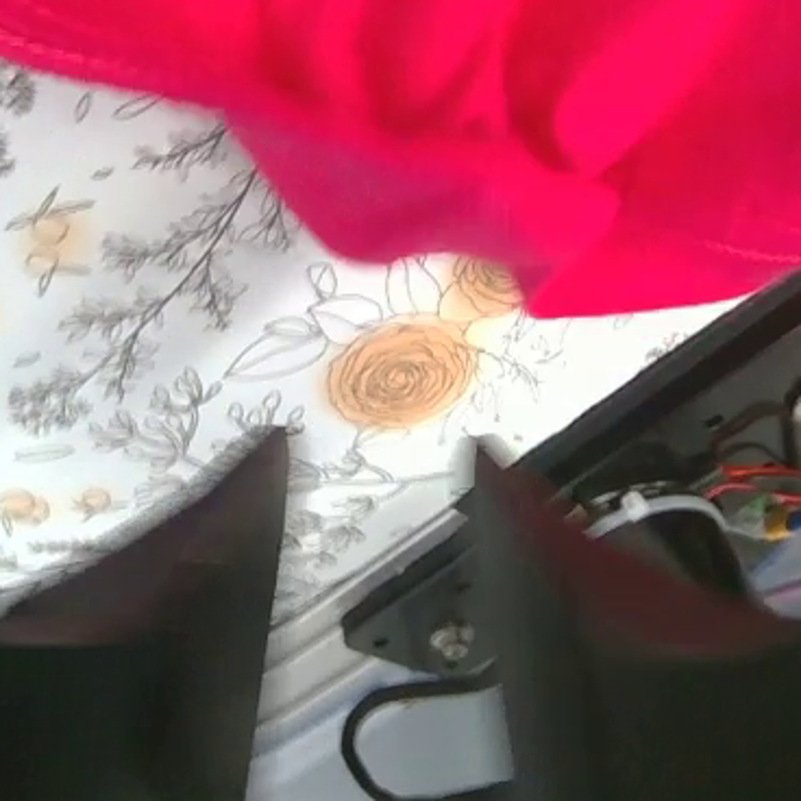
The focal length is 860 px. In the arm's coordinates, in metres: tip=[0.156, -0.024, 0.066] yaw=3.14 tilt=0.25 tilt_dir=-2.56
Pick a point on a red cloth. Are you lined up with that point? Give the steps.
Red cloth: at (632, 57)
Where the gripper would land: (323, 256)
Offset right in the image ≈ 0.053 m
Offset up in the image ≈ 0.051 m
Image right, in the arm's axes = (cos(yaw), sin(yaw)) = (cos(3.14), sin(3.14)) = (-1.000, 0.002)
Image up, in the arm's axes = (-sin(yaw), cos(yaw)) = (-0.002, -1.000)
Move = offset right · image right + offset up · image up = 0.053 · (-1.000, 0.002) + 0.051 · (-0.002, -1.000) = (-0.053, -0.051) m
Target = tip + move = (0.156, -0.024) + (-0.053, -0.051) = (0.103, -0.075) m
Length of the move = √((-0.053)² + (-0.051)²) = 0.074 m
Lined up (within 0.02 m)? 0.074 ≥ 0.02, so no
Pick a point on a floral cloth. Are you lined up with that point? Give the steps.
Floral cloth: at (9, 297)
Where the gripper would land: (323, 256)
Offset right in the image ≈ -0.068 m
Offset up in the image ≈ -0.001 m
Image right, in the arm's axes = (cos(yaw), sin(yaw)) = (cos(3.14), sin(3.14)) = (-1.000, 0.002)
Image up, in the arm's axes = (-sin(yaw), cos(yaw)) = (-0.002, -1.000)
Move = offset right · image right + offset up · image up = -0.068 · (-1.000, 0.002) + (-0.001) · (-0.002, -1.000) = (0.068, 0.001) m
Target = tip + move = (0.156, -0.024) + (0.068, 0.001) = (0.224, -0.023) m
Length of the move = √(0.068² + 0.001²) = 0.068 m
Lined up (within 0.02 m)? 0.068 ≥ 0.02, so no
